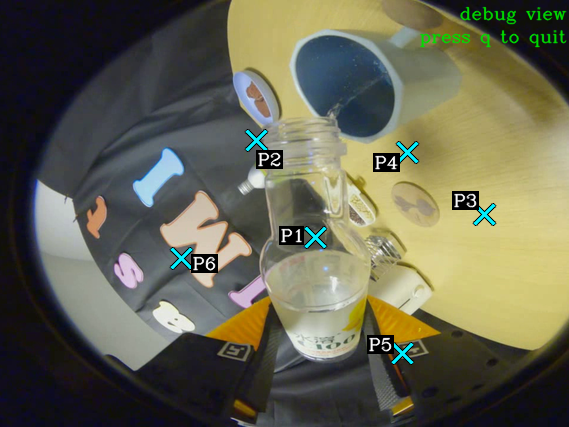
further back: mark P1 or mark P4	mark P4
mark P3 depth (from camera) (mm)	145
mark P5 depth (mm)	51
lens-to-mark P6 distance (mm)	761
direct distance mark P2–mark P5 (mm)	815
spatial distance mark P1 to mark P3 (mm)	240
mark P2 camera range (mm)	737
